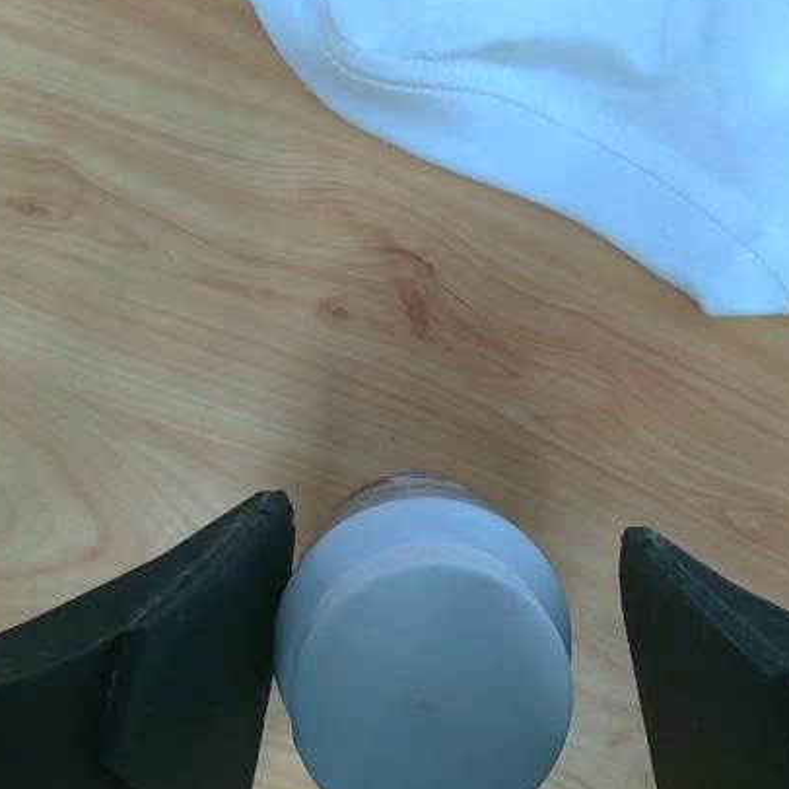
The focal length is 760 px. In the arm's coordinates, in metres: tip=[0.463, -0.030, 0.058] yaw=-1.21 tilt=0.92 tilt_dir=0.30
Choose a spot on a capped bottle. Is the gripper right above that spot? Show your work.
Capped bottle: pixel (426, 681)
Going straight down, the gripper lands at: (449, 538)
Gap right in the image ≈ -0.007 m
Gap up in the image ≈ -0.015 m
Image right, in the arm's axes = (cos(yaw), sin(yaw)) = (cos(-1.21), sin(-1.21)) = (0.353, -0.936)
Image up, in the arm's axes = (-sin(yaw), cos(yaw)) = (0.936, 0.353)
Move = gap right × image right + gap up × image up = -0.007 × (0.353, -0.936) + (-0.015) × (0.936, 0.353) = (-0.017, 0.001) m
Target = tip + move = (0.463, -0.030) + (-0.017, 0.001) = (0.446, -0.029) m
Distance to move = √((-0.017)² + 0.001²) = 0.017 m
Lined up (within 0.02 m)? 0.017 < 0.02, so yes
